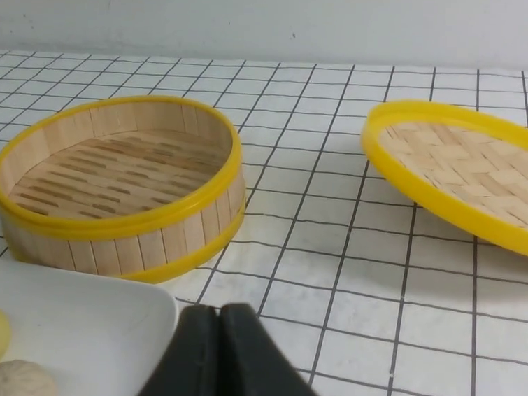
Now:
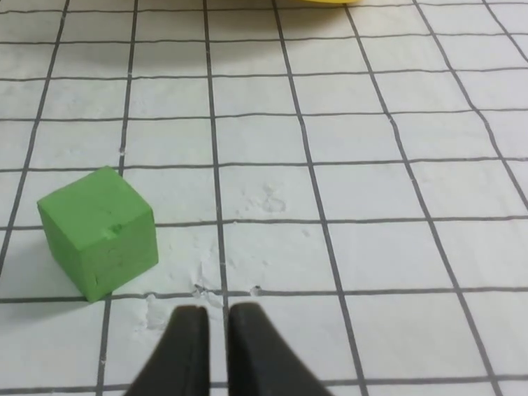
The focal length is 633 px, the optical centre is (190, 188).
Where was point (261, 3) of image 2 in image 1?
out of view
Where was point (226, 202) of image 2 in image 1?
out of view
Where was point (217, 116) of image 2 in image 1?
[478, 356]
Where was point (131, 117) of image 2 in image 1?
[401, 341]
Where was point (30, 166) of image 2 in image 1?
[316, 370]
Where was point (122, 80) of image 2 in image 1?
[395, 302]
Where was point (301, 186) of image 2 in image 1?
out of view
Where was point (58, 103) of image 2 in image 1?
[341, 315]
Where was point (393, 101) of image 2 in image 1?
out of view
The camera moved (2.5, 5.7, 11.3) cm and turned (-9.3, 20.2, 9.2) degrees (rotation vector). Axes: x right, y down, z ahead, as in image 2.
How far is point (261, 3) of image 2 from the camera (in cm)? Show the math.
Same point in image 1: out of view, so can't triangulate
Depth: about 43.7 cm
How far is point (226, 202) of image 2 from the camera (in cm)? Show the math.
Same point in image 1: out of view, so can't triangulate
Depth: about 29.9 cm
